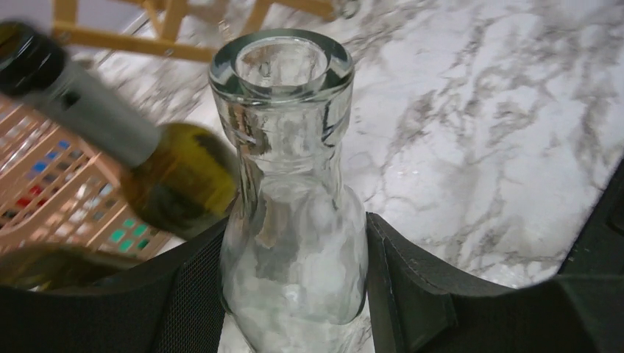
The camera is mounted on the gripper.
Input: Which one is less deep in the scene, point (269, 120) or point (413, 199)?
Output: The nearer to the camera, of point (269, 120) and point (413, 199), is point (269, 120).
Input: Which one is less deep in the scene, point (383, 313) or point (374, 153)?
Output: The nearer to the camera, of point (383, 313) and point (374, 153), is point (383, 313).
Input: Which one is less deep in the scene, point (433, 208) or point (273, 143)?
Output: The nearer to the camera, of point (433, 208) and point (273, 143), is point (273, 143).
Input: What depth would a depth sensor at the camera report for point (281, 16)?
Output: From the lens, point (281, 16) is about 20 inches away.
